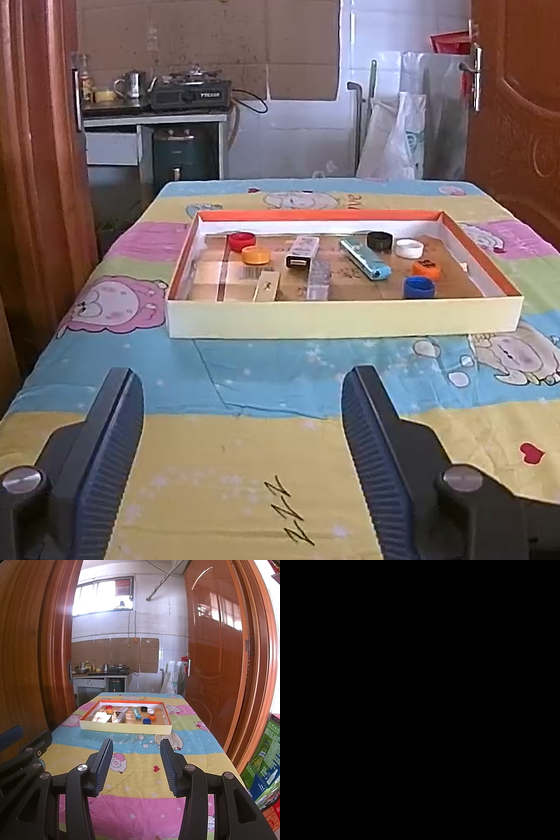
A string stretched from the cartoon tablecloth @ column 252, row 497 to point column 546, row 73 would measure 102.6 centimetres.
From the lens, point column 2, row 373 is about 35.2 centimetres away.
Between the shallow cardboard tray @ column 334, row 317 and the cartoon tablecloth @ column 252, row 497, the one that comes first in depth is the cartoon tablecloth.
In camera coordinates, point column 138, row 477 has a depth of 26.8 centimetres.
